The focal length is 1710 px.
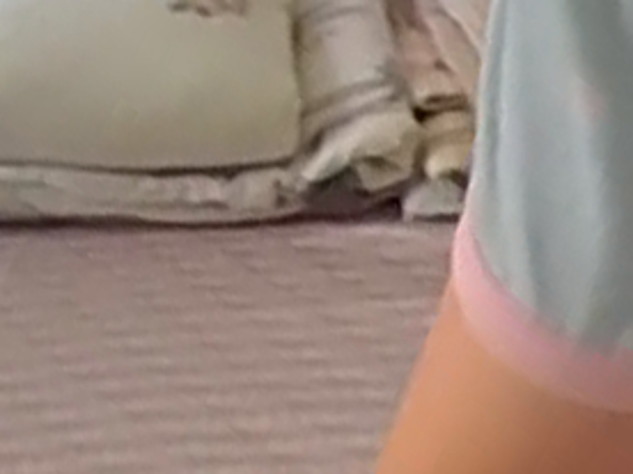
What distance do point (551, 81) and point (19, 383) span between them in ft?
2.642

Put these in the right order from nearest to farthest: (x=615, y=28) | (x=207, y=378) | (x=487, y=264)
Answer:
(x=615, y=28)
(x=487, y=264)
(x=207, y=378)

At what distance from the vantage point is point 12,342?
1.140m

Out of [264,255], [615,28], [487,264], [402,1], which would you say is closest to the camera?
[615,28]

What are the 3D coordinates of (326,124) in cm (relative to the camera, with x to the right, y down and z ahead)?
(0.7, -8.4, 128.7)

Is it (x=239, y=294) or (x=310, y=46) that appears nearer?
(x=239, y=294)

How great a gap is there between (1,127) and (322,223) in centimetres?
25.3

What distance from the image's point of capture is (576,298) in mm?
337

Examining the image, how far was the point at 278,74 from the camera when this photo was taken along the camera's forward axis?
1.344 metres

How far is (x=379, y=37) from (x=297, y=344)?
0.335 metres

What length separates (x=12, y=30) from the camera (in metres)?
1.345

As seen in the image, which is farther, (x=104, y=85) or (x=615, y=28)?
(x=104, y=85)

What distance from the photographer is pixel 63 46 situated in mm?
1338

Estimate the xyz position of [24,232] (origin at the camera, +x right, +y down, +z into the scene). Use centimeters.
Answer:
(-21.7, -0.4, 126.2)

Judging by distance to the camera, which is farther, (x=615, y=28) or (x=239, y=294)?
(x=239, y=294)

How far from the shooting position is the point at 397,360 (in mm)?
1091

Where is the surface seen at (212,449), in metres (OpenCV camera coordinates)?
(-0.063, 0.128, 1.021)

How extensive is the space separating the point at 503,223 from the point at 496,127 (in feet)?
0.064

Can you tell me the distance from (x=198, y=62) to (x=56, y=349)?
0.309m

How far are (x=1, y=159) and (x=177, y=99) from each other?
0.481 feet

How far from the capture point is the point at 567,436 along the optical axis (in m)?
0.374

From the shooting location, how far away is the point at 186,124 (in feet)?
4.312

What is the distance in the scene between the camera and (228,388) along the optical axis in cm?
107.9
